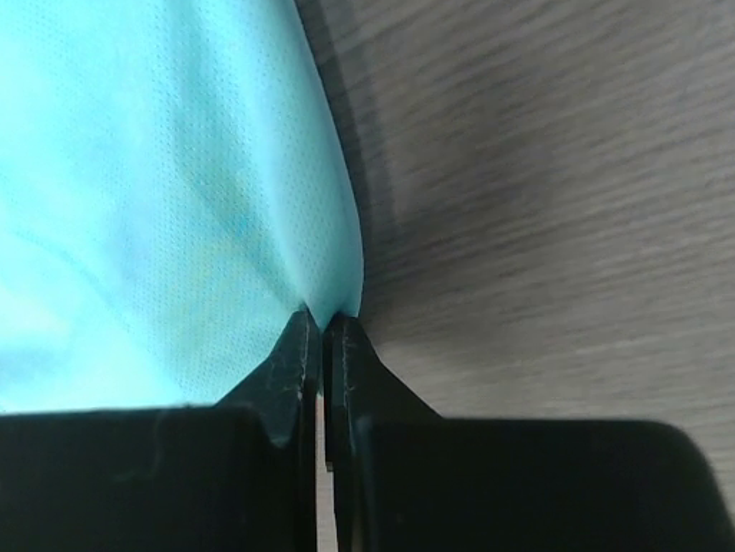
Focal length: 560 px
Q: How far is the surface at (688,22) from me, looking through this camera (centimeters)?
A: Looks like 9.8 cm.
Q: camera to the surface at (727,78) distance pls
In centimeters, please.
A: Looks like 10.0 cm.
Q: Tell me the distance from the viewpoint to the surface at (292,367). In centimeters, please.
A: Maybe 10.0 cm.
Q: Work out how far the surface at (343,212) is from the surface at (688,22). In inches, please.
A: I'd say 3.0 in.
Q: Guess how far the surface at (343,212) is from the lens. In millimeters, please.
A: Estimated at 130 mm.
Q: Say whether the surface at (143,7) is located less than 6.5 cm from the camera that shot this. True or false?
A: False.
